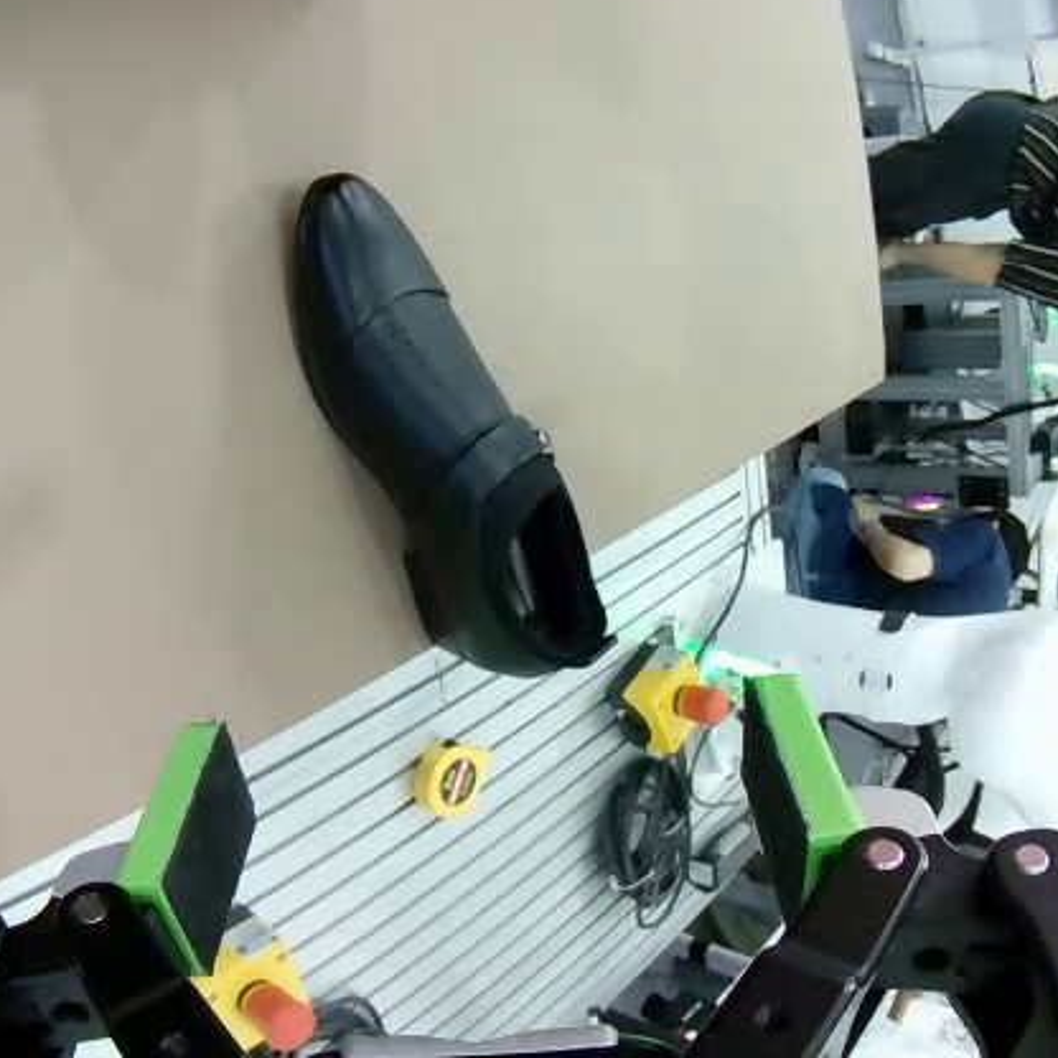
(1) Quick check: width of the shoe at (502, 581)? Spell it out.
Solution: Three inches
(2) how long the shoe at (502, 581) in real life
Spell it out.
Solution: Ten inches
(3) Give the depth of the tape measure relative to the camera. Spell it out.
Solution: Twenty-eight inches
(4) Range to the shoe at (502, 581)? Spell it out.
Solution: Seventeen inches
